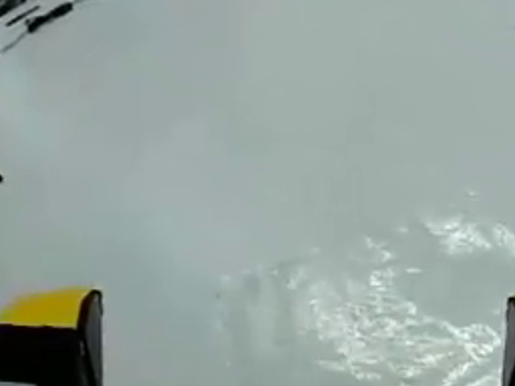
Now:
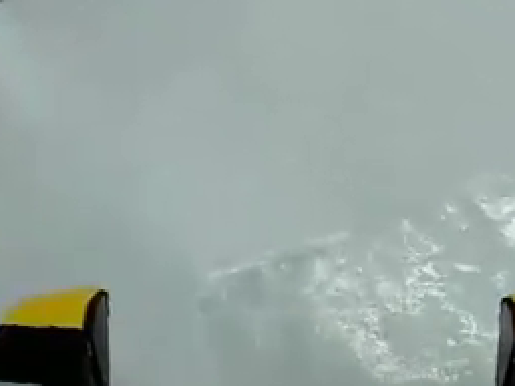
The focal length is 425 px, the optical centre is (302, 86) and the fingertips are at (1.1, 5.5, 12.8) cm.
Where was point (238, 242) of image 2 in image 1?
[240, 254]
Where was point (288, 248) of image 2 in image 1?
[282, 258]
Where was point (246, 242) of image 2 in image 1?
[247, 254]
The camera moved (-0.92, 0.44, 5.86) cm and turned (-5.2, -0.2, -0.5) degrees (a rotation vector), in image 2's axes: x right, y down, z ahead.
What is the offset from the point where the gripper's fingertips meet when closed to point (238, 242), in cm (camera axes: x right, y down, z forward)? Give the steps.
Match in image 1: (240, 254)
Lens distortion: too large to triangulate
Estimated depth ≈ 18.8 cm
Right of the camera ≈ -3.0 cm
Down from the camera ≈ 7.3 cm
From the fingertips = (right, down, depth) - fingertips = (-3.0, 7.3, 18.8) - (1.1, 5.5, 12.8) = (-4.1, 1.8, 6.0) cm
Is that point where the fingertips would close? no
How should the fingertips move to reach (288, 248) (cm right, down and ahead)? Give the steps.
Match in image 1: (282, 258)
Lens distortion: too large to triangulate
Estimated depth ≈ 18.0 cm
Right of the camera ≈ -0.6 cm
Down from the camera ≈ 7.2 cm
From the fingertips = (right, down, depth) - fingertips = (-0.6, 7.2, 18.0) - (1.1, 5.5, 12.8) = (-1.7, 1.7, 5.2) cm
Is that point where the fingertips would close? no
